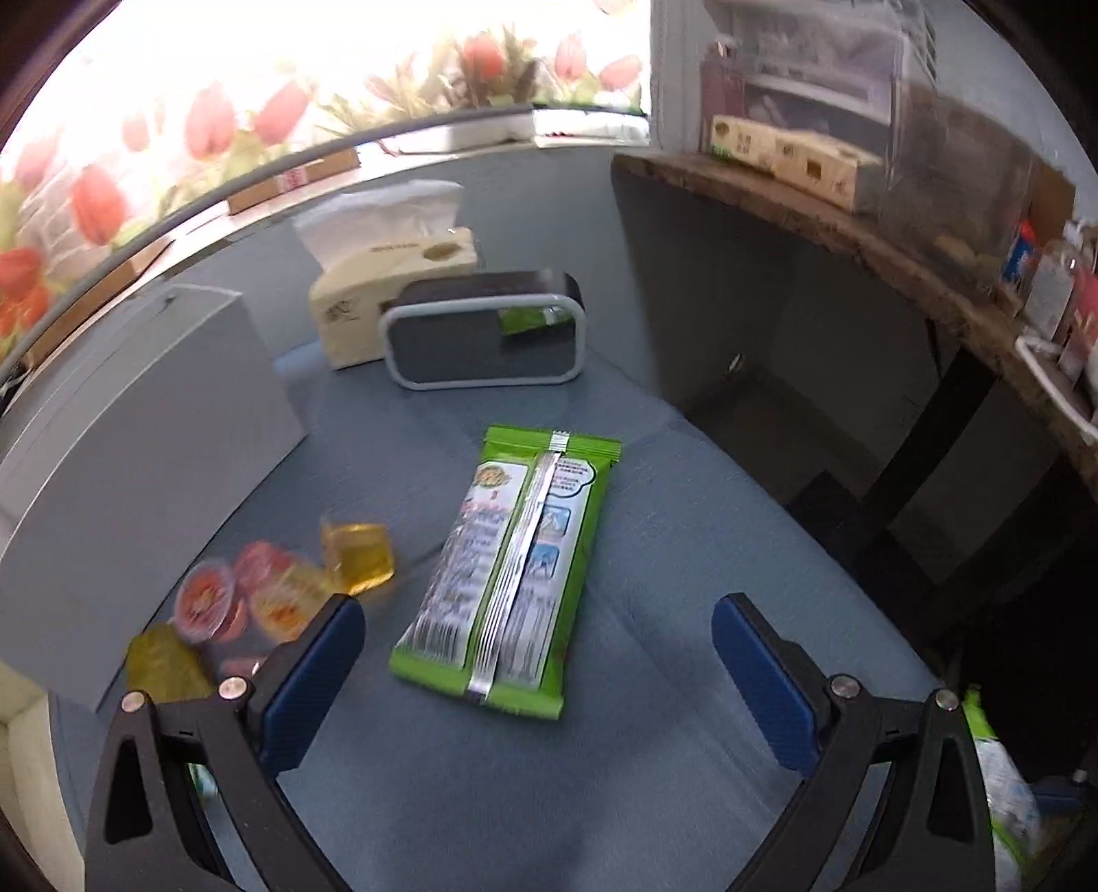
* **the green snack packet at pixel (489,633) span across:** 66 millimetres
* **which farther the green snack packet at pixel (489,633) or the tissue box at pixel (348,296):** The tissue box
